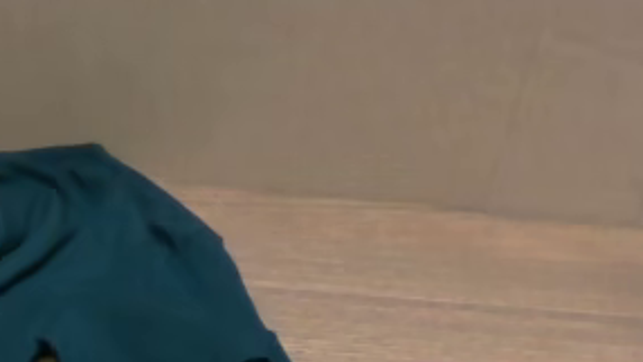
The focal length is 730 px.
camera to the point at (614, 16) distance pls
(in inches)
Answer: 23.3 inches
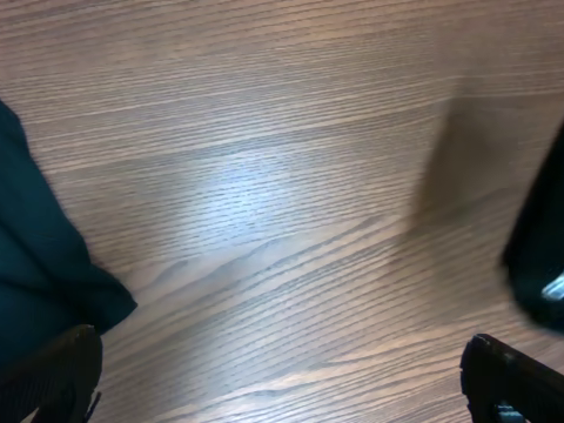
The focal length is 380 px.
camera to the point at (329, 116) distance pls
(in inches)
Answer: 14.4 inches
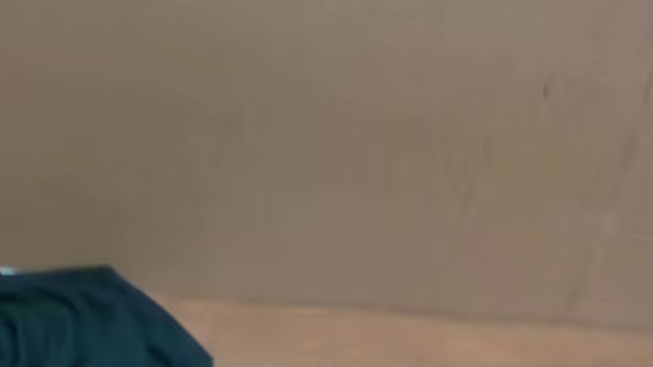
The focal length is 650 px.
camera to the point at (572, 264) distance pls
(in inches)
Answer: 26.5 inches
